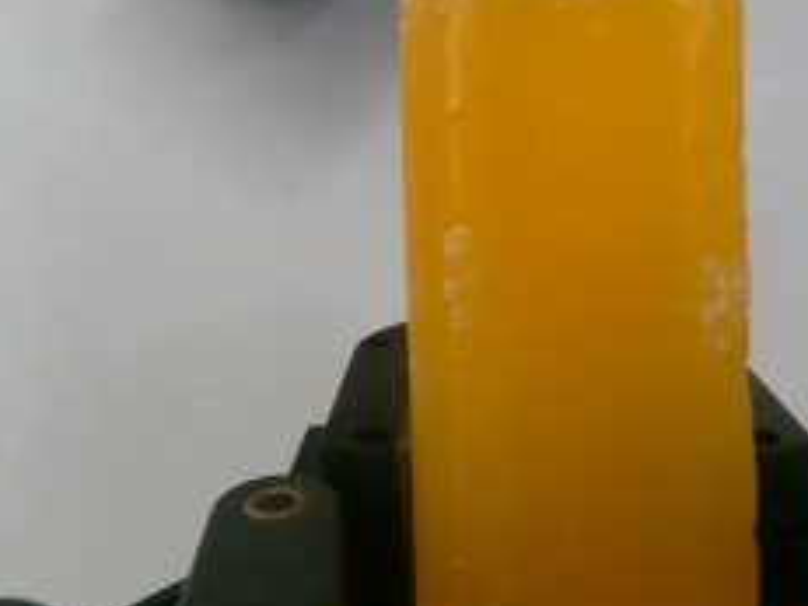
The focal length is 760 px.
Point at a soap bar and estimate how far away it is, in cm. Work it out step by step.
Location: (585, 558)
Edge pixels: (410, 411), (746, 400)
Span in the image = √((746 - 410)² + (411 - 400)²) = 336 px
Real span ≈ 3.3 cm
Depth = focal length · real span / span in the image = 760 · 3.3 / 336 = 7.5 cm
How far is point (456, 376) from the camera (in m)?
0.073
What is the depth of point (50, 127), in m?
0.201
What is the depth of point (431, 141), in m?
0.073
